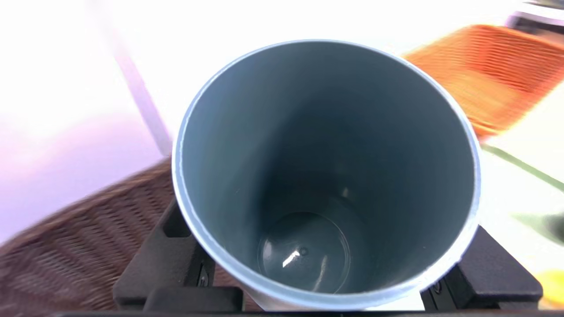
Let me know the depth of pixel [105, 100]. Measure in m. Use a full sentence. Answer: In this image, the depth of pixel [105, 100] is roughly 0.261 m.
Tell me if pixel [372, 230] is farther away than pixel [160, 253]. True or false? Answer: true
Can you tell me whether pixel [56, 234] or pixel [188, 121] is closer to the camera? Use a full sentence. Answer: Weighing pixel [56, 234] against pixel [188, 121] for camera distance, the nearer is pixel [188, 121].
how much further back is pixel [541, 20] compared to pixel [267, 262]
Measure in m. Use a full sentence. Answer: The depth of pixel [541, 20] minus the depth of pixel [267, 262] comes out to 0.501 m.
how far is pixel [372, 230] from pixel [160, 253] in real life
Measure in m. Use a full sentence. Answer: From pixel [160, 253] to pixel [372, 230] it is 0.095 m.
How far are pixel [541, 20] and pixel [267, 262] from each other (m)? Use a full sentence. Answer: The real-world distance between pixel [541, 20] and pixel [267, 262] is approximately 0.871 m.
